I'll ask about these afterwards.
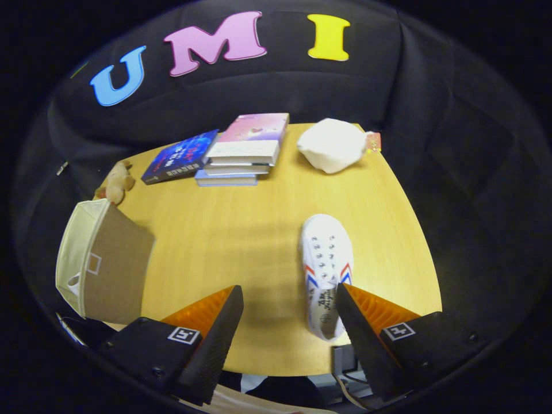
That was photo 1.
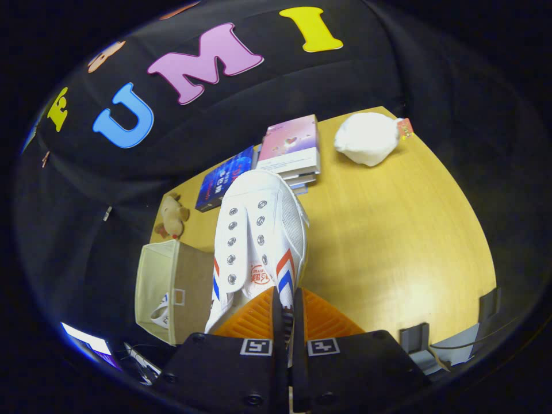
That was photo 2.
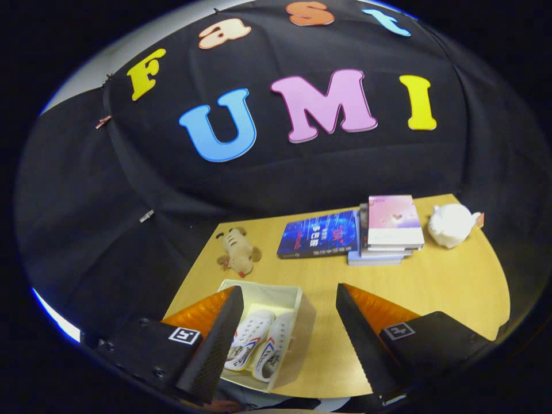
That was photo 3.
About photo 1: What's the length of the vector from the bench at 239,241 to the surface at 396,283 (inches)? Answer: 12.4 inches
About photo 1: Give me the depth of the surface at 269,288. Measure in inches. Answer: 11.6 inches
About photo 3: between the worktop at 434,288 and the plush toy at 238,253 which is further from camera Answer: the plush toy
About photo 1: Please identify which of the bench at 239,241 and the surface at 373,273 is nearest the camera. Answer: the surface at 373,273
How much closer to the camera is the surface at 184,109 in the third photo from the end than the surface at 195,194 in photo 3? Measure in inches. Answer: 14.0 inches
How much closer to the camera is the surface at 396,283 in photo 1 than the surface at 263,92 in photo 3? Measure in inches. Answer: 13.6 inches
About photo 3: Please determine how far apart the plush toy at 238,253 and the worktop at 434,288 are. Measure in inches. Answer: 26.0 inches
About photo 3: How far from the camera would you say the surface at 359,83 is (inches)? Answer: 20.2 inches
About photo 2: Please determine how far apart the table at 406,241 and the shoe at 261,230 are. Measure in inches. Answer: 12.1 inches
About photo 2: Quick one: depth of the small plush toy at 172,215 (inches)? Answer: 26.7 inches
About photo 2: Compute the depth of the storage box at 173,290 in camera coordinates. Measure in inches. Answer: 11.7 inches
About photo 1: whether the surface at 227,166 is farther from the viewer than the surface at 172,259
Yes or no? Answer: yes
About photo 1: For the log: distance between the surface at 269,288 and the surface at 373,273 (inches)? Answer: 7.4 inches
